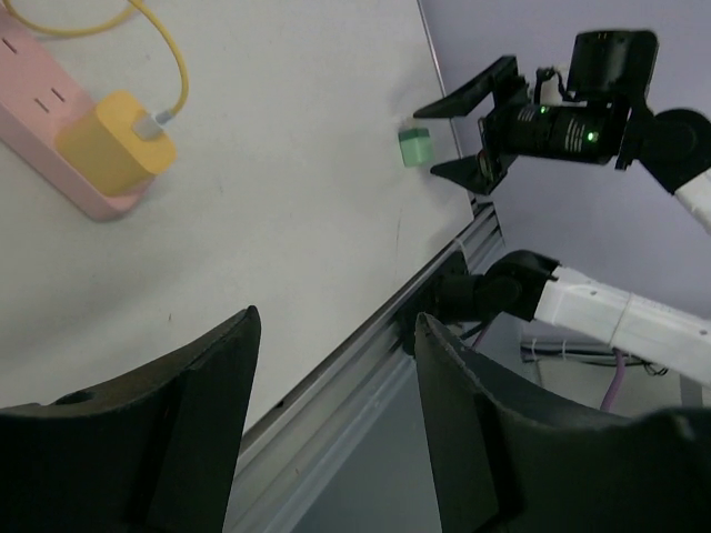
**Robot, how far forward along the gripper's pointing direction is the pink power strip from your fingertips? I need it in centimetres. Leave out the unit.**
12.8

**Is the yellow plug positioned to the left or right of the gripper in this frame?**
left

**Looking at the gripper, is the pink power strip off to its left or its right?**
left

